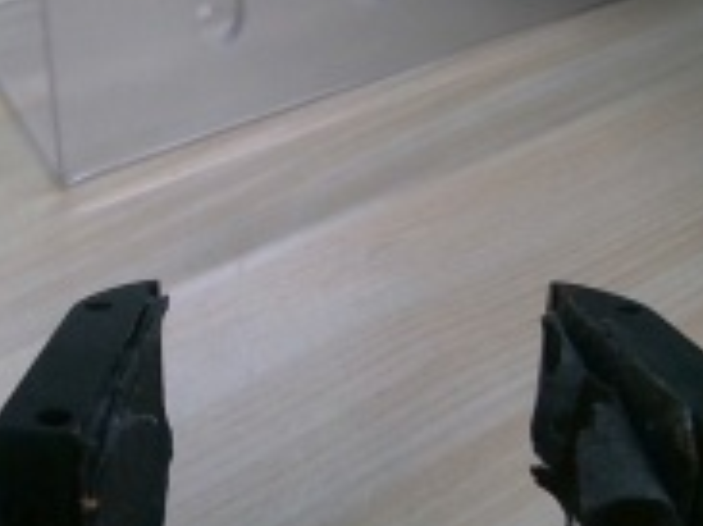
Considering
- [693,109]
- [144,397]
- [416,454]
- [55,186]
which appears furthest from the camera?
[693,109]

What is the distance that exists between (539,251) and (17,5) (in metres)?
0.143

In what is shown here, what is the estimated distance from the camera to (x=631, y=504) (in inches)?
3.14

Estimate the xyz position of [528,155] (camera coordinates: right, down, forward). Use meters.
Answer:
(0.044, -0.027, 0.216)

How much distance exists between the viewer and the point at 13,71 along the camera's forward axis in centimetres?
19.6

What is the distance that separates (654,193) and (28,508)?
185 mm

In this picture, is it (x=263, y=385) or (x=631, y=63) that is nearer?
(x=263, y=385)

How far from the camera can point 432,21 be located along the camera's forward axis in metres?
0.211

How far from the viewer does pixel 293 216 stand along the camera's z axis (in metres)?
0.189

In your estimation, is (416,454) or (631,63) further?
(631,63)

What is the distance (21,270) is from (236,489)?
0.064 meters

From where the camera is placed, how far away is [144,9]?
0.498 ft

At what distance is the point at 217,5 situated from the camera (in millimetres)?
163

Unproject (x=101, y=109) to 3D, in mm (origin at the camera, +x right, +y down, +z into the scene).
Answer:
(-50, -31, 165)

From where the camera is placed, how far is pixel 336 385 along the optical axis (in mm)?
164

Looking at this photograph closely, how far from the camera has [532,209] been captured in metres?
0.205

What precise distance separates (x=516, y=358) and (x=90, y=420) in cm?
12.0

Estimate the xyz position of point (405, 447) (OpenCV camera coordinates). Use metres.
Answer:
(0.010, 0.035, 0.159)

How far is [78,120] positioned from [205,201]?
0.034 metres

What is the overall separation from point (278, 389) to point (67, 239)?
0.182 feet

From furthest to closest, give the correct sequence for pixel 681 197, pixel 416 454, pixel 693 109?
1. pixel 693 109
2. pixel 681 197
3. pixel 416 454

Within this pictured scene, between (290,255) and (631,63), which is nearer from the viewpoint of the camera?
(290,255)

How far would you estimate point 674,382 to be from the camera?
82 millimetres
